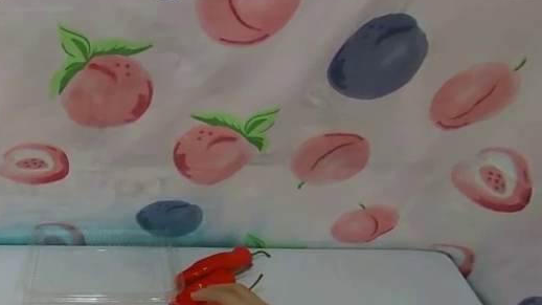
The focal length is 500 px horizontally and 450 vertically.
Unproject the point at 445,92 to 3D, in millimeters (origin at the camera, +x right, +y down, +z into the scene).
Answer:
(190, -74, 673)

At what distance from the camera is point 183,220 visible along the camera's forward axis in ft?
2.51

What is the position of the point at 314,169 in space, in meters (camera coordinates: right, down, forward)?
(0.054, 0.026, 0.704)

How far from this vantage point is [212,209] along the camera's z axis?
29.34 inches

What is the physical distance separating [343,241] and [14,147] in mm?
521

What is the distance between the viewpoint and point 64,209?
0.70m

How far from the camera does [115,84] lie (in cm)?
55.0

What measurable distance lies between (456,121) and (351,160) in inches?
4.96

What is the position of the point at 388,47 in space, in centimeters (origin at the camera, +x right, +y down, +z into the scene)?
(11.6, -12.1, 60.8)

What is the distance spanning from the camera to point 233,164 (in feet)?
2.23

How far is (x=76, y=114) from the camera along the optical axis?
0.56m

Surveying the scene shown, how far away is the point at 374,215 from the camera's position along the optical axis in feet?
2.63

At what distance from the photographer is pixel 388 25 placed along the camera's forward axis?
0.59 meters

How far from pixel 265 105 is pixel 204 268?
0.934 feet

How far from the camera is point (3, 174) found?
596mm
